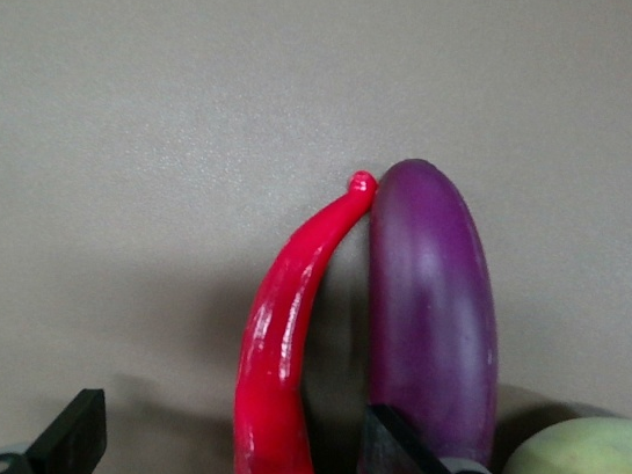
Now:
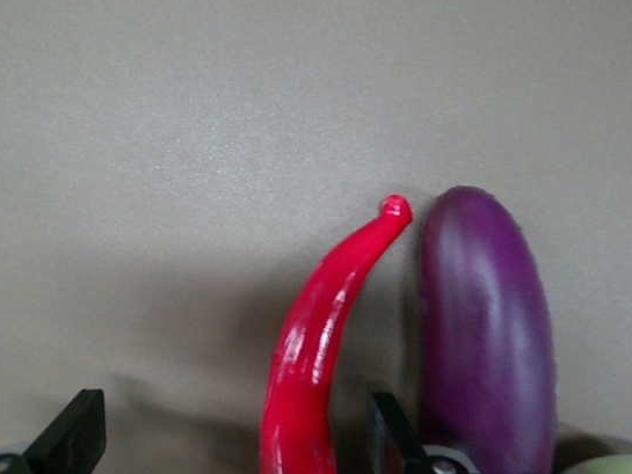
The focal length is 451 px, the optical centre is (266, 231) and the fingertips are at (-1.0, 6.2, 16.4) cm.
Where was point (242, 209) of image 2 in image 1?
[212, 190]
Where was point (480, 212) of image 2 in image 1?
[425, 185]
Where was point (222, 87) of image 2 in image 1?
[188, 71]
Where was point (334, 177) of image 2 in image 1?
[302, 156]
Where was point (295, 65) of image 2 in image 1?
[260, 47]
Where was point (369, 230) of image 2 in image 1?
[336, 206]
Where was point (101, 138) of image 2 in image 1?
[71, 125]
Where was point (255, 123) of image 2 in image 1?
[222, 105]
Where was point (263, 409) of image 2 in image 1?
[234, 395]
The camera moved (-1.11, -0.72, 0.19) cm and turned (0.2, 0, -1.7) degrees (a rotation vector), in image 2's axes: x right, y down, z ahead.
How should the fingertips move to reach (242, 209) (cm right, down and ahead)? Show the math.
In image 1: (212, 190)
Lens distortion: small
Without the rotation = (212, 190) rotated by (-0.2, 0, 1.7) degrees = (213, 190)
Disparity in x = 213 - 242 = -29 px
Pixels from centre = 213 - 266 = -53 px
Depth = (focal length · move right - pixels from centre · move ahead) / disparity = (451 · (-1.11) - (-53) · 0.19) / (-29) = (-500.61 - (-10.07)) / (-29) = -490.54 / (-29) = 16.9 cm
Right of the camera = (x - centre x) · depth / focal length = (242 - 266) · 16.9 / 451 = -0.9 cm
Down from the camera = (y - centre y) · depth / focal length = (209 - 231) · 16.9 / 451 = -0.8 cm
Offset = (right, down, depth) - fingertips = (-0.9, -0.8, 16.9) - (-1.0, 6.2, 16.4) = (0.1, -7.0, 0.5) cm
Between the fingers? no
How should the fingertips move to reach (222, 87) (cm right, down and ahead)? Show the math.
In image 1: (188, 71)
Lens distortion: small
Without the rotation = (188, 71) rotated by (-0.2, 0, 1.7) degrees = (193, 71)
Disparity in x = 193 - 222 = -29 px
Pixels from centre = 193 - 266 = -73 px
Depth = (focal length · move right - pixels from centre · move ahead) / disparity = (451 · (-1.11) - (-73) · 0.19) / (-29) = (-500.61 - (-13.87)) / (-29) = -486.74 / (-29) = 16.8 cm
Right of the camera = (x - centre x) · depth / focal length = (222 - 266) · 16.8 / 451 = -1.6 cm
Down from the camera = (y - centre y) · depth / focal length = (87 - 231) · 16.8 / 451 = -5.4 cm
Offset = (right, down, depth) - fingertips = (-1.6, -5.4, 16.8) - (-1.0, 6.2, 16.4) = (-0.6, -11.6, 0.4) cm
Between the fingers? no
